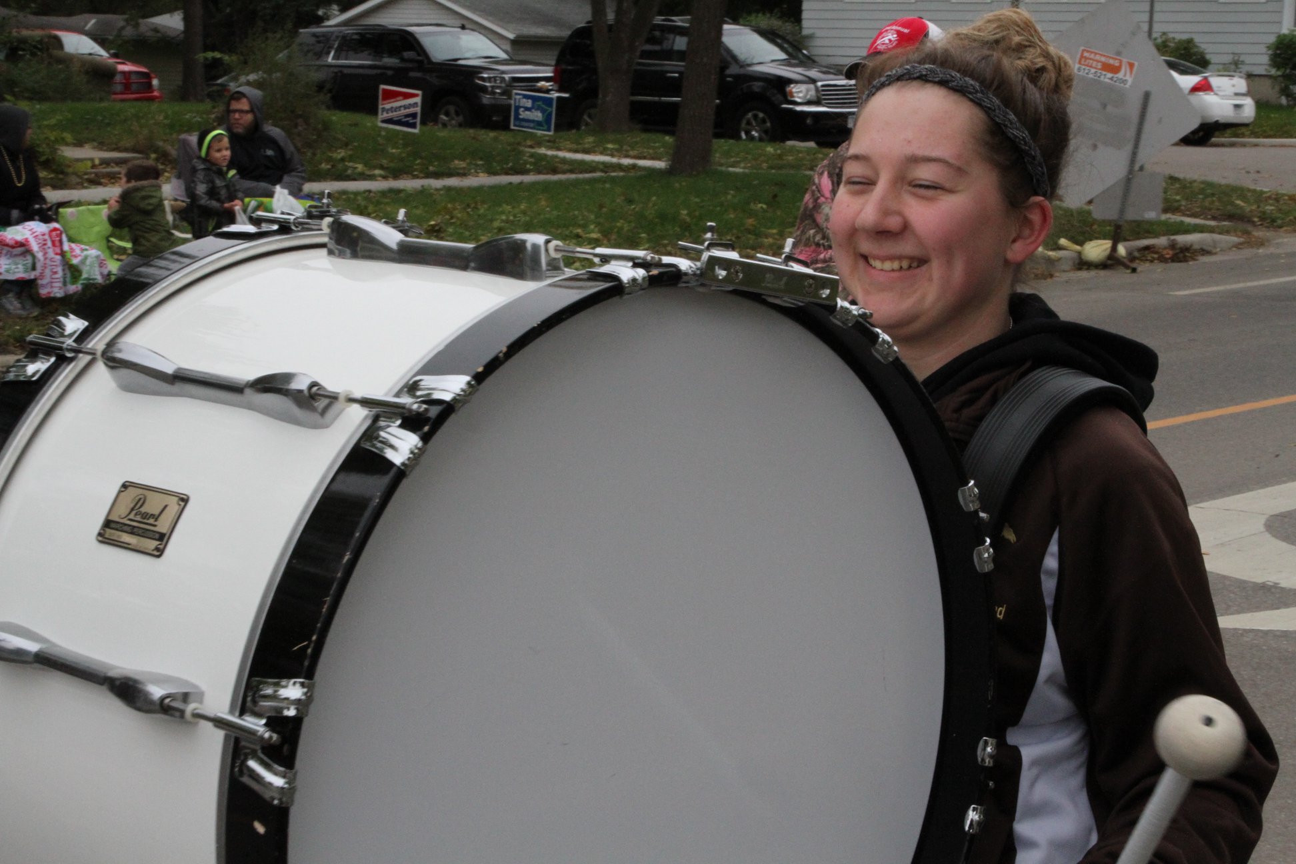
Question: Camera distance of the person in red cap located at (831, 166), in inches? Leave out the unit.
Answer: 184.8

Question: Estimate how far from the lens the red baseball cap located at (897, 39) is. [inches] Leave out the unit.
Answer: 177.8

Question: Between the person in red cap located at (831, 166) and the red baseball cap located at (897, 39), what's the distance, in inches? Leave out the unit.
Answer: 12.9

